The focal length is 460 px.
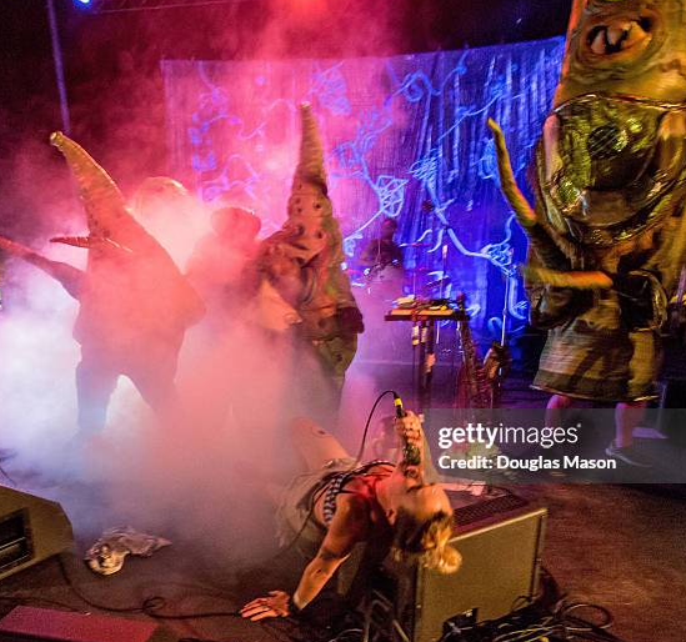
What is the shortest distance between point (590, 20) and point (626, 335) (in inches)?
84.2

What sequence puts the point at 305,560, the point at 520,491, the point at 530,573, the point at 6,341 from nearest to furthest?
the point at 530,573
the point at 305,560
the point at 520,491
the point at 6,341

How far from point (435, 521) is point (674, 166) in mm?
2640

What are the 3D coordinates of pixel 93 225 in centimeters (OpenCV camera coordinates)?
(-195, -75, 367)

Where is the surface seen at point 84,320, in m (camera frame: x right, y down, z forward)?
(-2.13, 0.00, 3.87)

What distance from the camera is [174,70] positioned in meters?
8.85

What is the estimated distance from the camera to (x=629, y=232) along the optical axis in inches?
118

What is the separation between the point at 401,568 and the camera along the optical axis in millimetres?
1954

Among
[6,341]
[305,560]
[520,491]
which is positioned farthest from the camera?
[6,341]

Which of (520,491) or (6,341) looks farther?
(6,341)

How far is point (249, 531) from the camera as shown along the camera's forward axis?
3.16 m

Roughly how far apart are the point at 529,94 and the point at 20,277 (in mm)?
8239

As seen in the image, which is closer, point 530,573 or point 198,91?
point 530,573

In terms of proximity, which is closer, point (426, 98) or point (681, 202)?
point (681, 202)

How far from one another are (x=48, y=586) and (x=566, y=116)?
4.17 m

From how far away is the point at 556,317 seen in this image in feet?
11.8

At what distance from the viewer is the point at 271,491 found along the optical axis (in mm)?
3302

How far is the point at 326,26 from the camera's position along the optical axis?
27.5 ft

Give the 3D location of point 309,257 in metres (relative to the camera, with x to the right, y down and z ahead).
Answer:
(-0.29, -0.54, 3.97)

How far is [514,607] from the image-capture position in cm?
230

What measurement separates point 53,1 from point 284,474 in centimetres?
717

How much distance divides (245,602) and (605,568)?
2.19 metres

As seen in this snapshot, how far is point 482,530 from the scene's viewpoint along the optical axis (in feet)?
6.68
